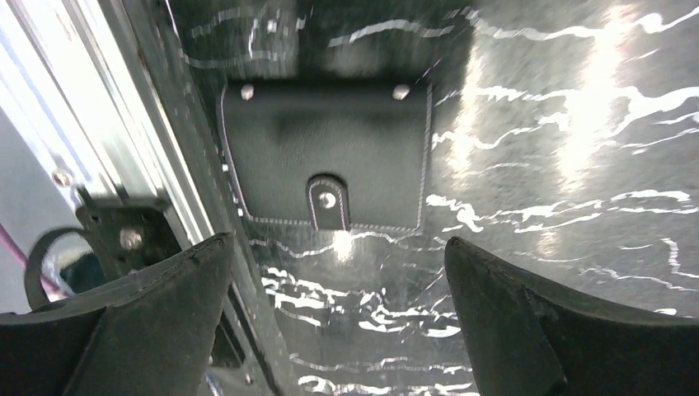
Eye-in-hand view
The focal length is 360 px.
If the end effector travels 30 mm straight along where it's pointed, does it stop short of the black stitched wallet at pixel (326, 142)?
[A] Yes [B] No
A
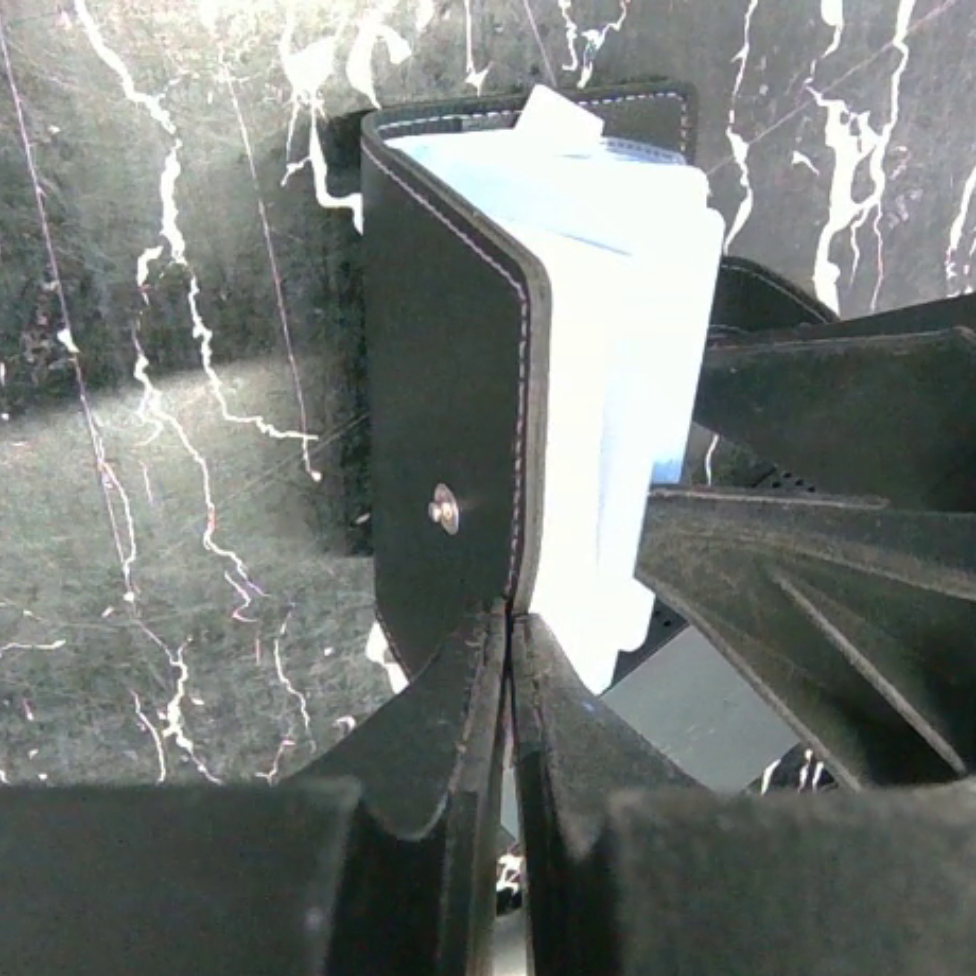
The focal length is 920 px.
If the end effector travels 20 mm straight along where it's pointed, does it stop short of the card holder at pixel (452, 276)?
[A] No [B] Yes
B
